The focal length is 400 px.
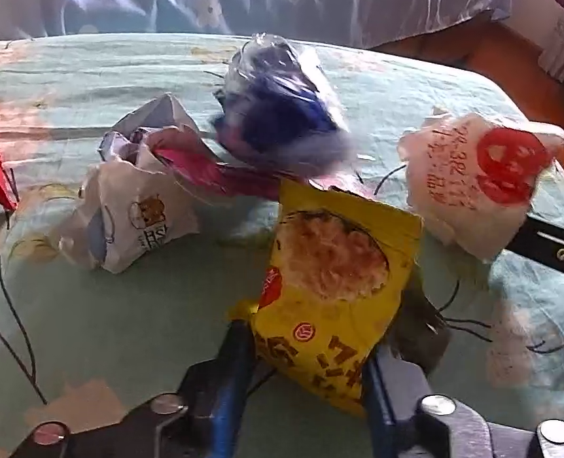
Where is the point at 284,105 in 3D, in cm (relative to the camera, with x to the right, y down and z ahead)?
(0.1, -3.5, 11.2)

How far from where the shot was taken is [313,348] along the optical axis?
10.1 cm

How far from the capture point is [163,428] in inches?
2.85

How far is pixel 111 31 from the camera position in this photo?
1.001 ft

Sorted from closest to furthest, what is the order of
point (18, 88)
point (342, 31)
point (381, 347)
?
point (381, 347), point (18, 88), point (342, 31)

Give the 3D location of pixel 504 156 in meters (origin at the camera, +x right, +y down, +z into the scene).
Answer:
(0.089, -0.030, 0.144)

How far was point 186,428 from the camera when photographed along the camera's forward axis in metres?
0.077

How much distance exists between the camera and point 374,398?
0.280 ft

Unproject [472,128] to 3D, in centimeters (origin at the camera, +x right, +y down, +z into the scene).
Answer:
(7.9, -4.2, 15.2)

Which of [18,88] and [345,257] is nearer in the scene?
[345,257]

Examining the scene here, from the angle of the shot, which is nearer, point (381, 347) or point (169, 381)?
point (381, 347)

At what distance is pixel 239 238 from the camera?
162 mm

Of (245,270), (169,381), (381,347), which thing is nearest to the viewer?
(381,347)

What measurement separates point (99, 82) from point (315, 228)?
18.1 centimetres

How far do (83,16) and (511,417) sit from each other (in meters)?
0.397

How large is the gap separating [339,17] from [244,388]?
60.1 centimetres

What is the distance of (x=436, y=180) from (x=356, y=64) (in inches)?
5.71

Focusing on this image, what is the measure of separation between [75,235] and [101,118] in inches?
3.92

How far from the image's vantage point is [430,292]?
159 mm

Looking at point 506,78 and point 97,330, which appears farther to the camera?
point 506,78

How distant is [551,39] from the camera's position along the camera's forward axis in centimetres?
175.3

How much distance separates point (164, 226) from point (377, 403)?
0.279ft

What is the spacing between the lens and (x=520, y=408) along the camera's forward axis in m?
0.127
